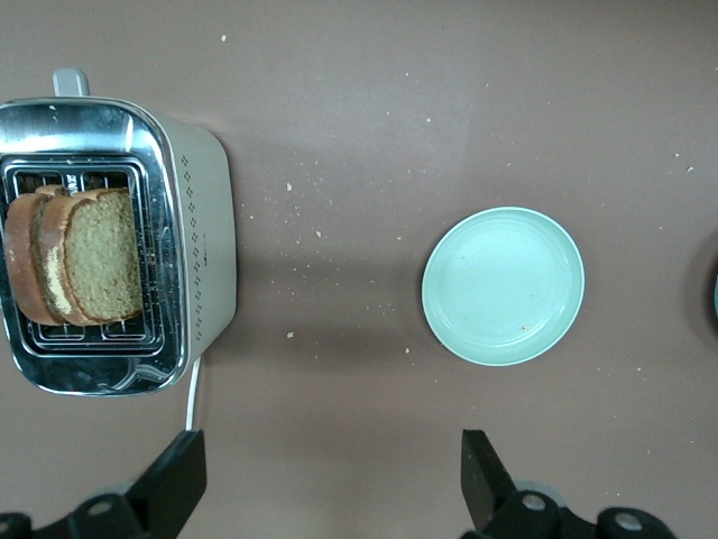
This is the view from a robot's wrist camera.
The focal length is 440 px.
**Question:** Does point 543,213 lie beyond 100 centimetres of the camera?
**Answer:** no

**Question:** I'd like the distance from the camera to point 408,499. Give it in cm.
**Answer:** 61.5 centimetres

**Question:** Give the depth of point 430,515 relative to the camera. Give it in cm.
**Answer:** 62.2 centimetres

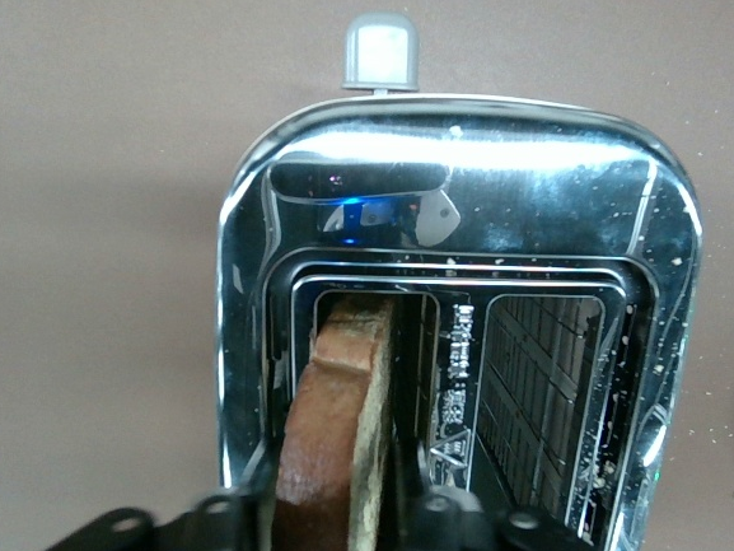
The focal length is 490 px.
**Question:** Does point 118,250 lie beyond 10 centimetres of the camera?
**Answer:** yes

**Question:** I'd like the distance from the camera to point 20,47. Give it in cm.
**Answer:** 28.7 centimetres

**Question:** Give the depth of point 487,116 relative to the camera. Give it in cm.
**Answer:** 13.5 centimetres

